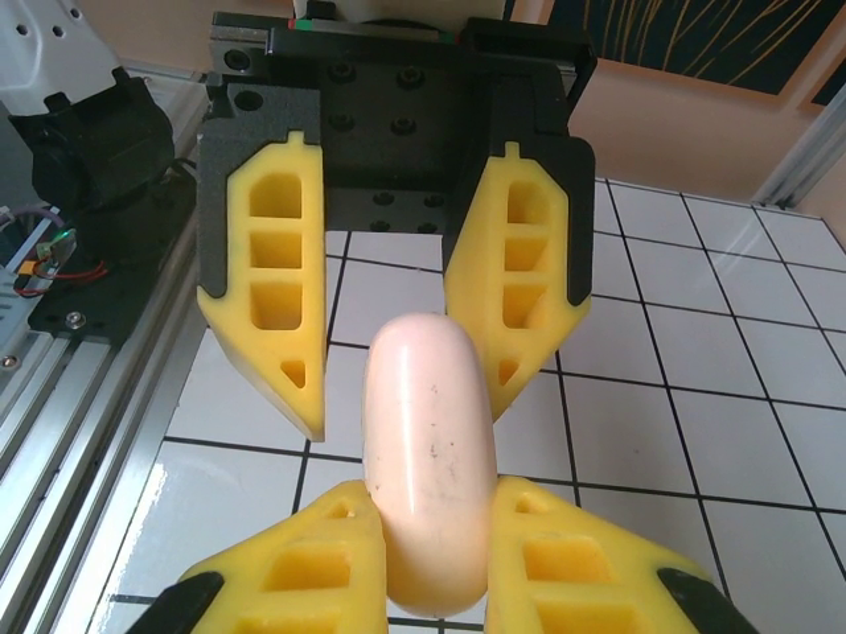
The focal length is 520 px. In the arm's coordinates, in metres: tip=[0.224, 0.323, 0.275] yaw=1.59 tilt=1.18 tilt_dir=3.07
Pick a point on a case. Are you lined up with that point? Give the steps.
Case: pixel (430, 449)
Where the gripper would land if lowered straight down: (434, 515)
Error right in the image ≈ -0.005 m
Error up in the image ≈ 0.004 m
Image right, in the arm's axes = (cos(yaw), sin(yaw)) = (cos(1.59), sin(1.59)) = (-0.019, 1.000)
Image up, in the arm's axes = (-sin(yaw), cos(yaw)) = (-1.000, -0.019)
Move = error right · image right + error up · image up = -0.005 · (-0.019, 1.000) + 0.004 · (-1.000, -0.019) = (-0.004, -0.005) m
Goal = tip + move = (0.224, 0.323) + (-0.004, -0.005) = (0.220, 0.318) m
Distance to move = √((-0.004)² + (-0.005)²) = 0.006 m
Lined up (within 0.02 m)? 0.006 < 0.02, so yes
